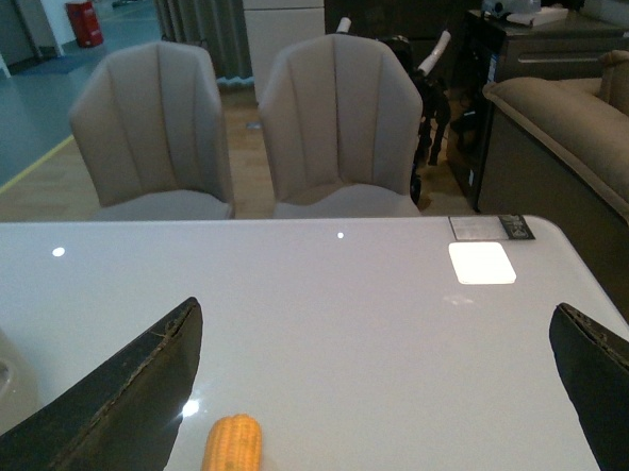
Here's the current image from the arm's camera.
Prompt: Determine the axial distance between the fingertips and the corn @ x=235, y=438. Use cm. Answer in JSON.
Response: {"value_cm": 15.1}

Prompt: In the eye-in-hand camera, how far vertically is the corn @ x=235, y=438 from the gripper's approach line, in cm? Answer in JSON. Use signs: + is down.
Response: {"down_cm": 28.6}

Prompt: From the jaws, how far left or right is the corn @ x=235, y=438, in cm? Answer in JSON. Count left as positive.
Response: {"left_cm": 10.2}

